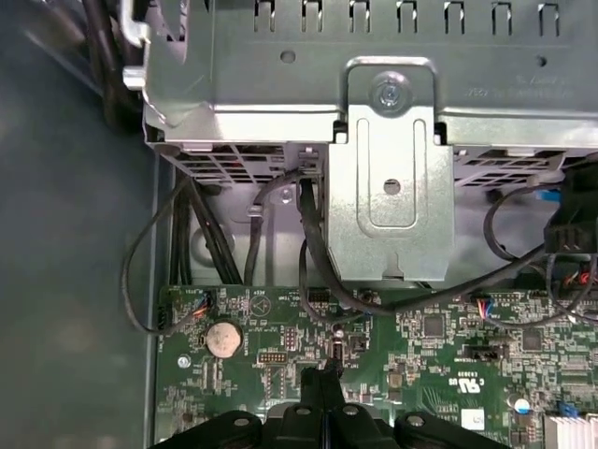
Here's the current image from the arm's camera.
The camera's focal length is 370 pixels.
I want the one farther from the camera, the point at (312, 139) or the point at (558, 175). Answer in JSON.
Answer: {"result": "point at (558, 175)"}
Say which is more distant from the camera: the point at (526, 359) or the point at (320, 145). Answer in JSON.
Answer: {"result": "point at (526, 359)"}
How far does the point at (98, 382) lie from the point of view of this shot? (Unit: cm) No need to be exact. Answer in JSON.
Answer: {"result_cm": 16}
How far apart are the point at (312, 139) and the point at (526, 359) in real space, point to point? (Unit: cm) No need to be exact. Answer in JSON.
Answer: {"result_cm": 19}
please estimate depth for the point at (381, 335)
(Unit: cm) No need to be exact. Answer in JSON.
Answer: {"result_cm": 22}
